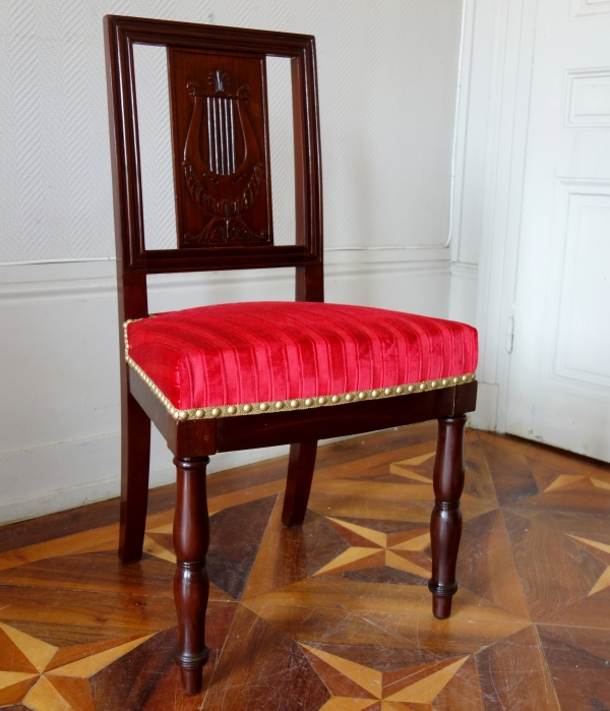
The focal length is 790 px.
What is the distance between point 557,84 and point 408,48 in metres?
0.42

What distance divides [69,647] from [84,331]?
0.74m

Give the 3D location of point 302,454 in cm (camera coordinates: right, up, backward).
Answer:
(-1, -20, -162)

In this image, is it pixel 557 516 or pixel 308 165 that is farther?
pixel 557 516

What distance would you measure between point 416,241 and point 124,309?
123cm

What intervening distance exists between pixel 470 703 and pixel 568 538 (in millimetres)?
635

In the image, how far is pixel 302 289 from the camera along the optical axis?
152 cm

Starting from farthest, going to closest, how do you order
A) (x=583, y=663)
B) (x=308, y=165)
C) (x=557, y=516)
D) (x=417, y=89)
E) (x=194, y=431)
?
(x=417, y=89) → (x=557, y=516) → (x=308, y=165) → (x=583, y=663) → (x=194, y=431)

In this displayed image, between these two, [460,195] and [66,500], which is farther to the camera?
[460,195]

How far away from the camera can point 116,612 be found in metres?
1.36

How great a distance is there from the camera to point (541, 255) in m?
2.21

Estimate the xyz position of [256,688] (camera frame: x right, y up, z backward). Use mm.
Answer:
(-71, -491, -1160)

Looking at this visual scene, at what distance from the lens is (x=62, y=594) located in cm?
141

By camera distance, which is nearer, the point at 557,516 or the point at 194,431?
the point at 194,431

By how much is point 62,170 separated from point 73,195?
0.19ft

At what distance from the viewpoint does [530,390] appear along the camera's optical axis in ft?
7.52

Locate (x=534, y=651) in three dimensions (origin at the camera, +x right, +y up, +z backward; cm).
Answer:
(37, -47, -126)

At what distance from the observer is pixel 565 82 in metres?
2.08

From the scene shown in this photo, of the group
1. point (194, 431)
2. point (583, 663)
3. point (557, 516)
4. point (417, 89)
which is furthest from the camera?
point (417, 89)

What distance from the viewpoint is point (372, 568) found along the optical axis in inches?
60.1

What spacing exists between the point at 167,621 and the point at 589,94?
1646mm

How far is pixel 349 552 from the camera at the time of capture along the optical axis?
1.59m

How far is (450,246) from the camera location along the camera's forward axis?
2.43m
